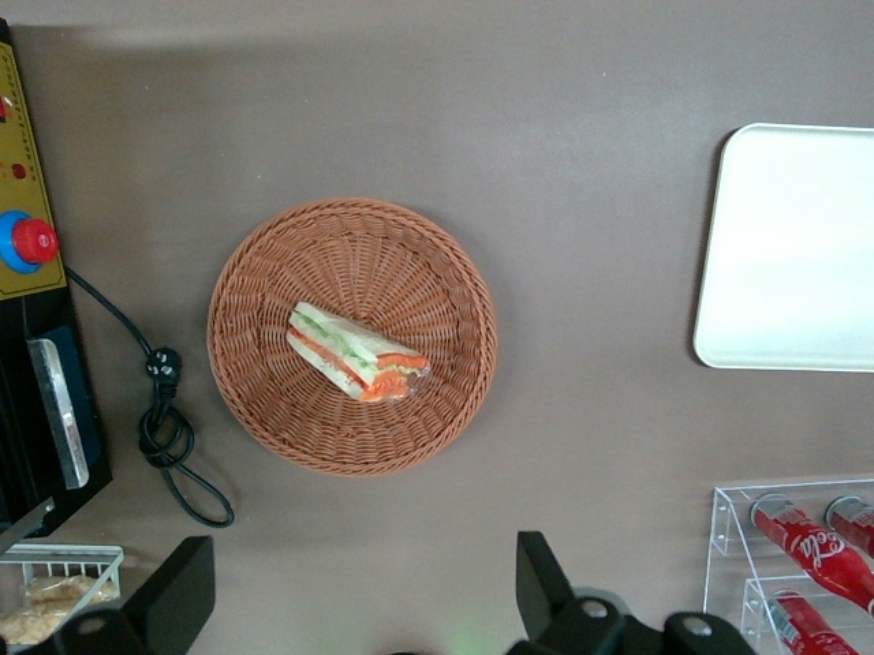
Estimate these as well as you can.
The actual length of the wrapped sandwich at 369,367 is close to 14.5 centimeters.
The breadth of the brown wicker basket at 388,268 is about 29.0 centimeters.
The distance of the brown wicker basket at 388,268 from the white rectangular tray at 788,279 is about 44.7 centimeters.
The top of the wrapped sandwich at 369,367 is 13.3 centimeters above the table.
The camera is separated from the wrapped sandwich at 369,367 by 46.8 centimeters.
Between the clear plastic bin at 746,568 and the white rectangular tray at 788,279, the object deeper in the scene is the clear plastic bin.
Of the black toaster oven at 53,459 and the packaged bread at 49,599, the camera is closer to the black toaster oven.
